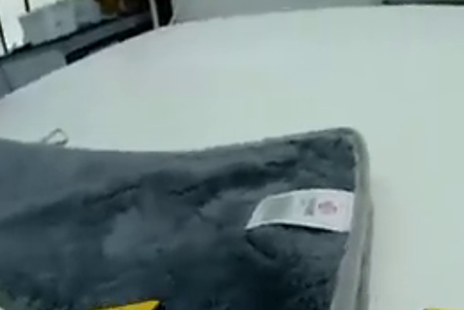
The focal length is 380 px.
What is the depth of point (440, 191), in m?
0.23
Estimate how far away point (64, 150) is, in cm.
34.1
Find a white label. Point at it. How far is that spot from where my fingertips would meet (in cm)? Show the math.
Where the fingertips would meet: at (315, 294), depth ~ 12.8 cm
White label: at (301, 211), depth ~ 18.8 cm
Forward = object depth - fingertip depth = 18.8 - 12.8 = 6.0 cm
Right of the fingertips ~ -0.3 cm
Down from the fingertips ~ -2.0 cm
Total distance = sqrt(forward**2 + right**2 + down**2) = sqrt(6.0**2 + (-0.3)**2 + (-2.0)**2) = 6.3 cm
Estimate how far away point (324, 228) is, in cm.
17.5
